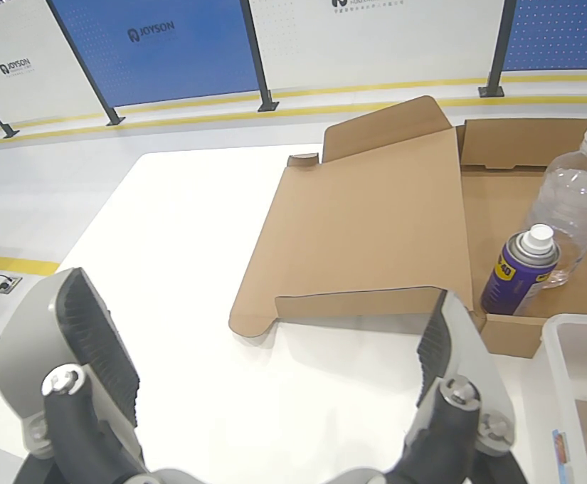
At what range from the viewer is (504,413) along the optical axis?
8.1 centimetres

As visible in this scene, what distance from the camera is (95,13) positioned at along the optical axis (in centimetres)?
239.2

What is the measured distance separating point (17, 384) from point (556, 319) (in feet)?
1.12

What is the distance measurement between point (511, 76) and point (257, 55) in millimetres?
1626

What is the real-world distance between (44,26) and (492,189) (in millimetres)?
3405

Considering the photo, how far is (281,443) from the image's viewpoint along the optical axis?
0.32 m

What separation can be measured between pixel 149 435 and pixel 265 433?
13.0cm

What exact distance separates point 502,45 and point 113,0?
250.3cm

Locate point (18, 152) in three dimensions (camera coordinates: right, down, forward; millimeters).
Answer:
(-2613, -867, 3031)

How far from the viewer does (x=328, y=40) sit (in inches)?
89.60

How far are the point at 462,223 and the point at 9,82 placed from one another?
163.25 inches

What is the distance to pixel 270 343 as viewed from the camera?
0.39 meters

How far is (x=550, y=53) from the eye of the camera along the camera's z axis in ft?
6.77

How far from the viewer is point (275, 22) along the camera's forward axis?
7.392ft

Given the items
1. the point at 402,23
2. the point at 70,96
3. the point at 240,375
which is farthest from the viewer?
the point at 70,96

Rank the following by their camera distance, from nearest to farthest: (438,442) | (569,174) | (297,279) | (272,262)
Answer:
(438,442) < (569,174) < (297,279) < (272,262)

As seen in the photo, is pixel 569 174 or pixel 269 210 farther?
pixel 269 210

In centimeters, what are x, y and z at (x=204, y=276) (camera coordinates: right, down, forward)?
(-12.7, 4.9, 47.8)

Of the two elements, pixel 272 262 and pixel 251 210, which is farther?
pixel 251 210

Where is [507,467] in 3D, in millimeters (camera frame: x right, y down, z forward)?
(50, 52, 75)

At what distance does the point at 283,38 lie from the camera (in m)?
2.32

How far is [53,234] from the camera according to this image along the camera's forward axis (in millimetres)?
1973
